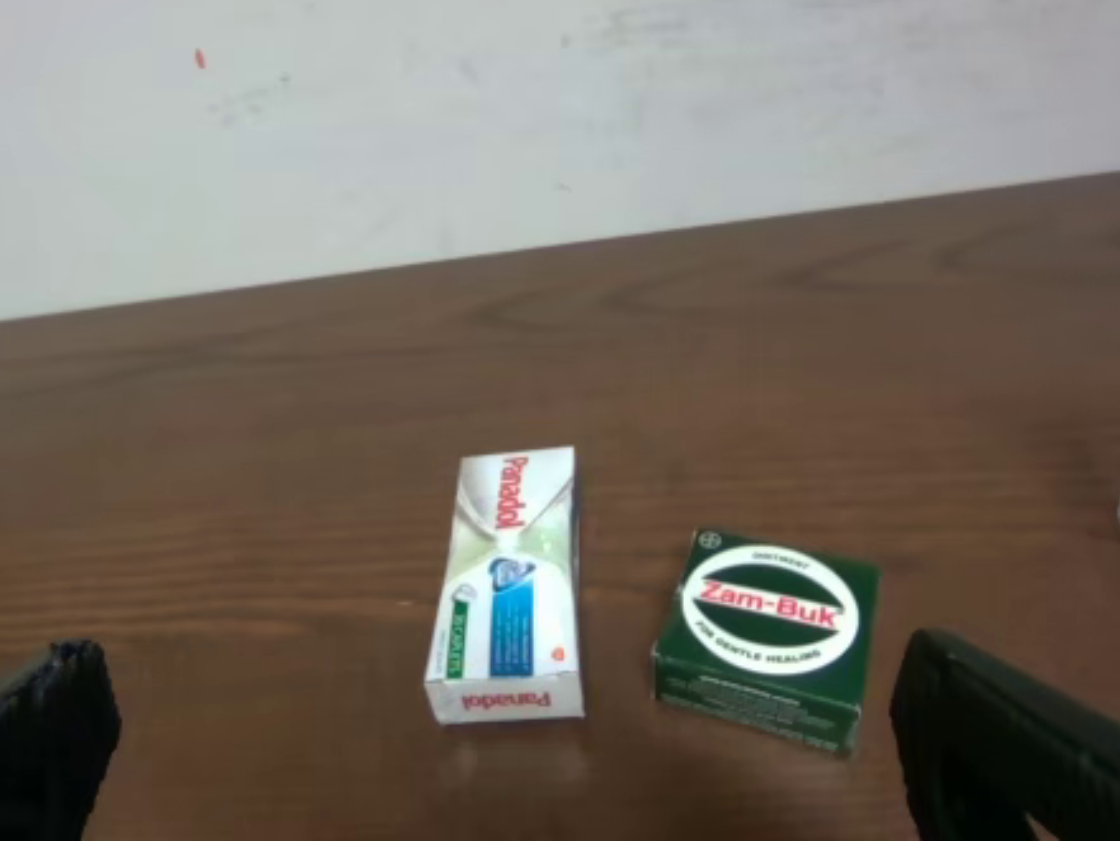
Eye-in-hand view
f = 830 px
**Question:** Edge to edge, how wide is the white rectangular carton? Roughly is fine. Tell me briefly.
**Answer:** About 47 millimeters, judging by the image.

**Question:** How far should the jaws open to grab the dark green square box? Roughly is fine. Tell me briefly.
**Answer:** Around 61 millimeters across.

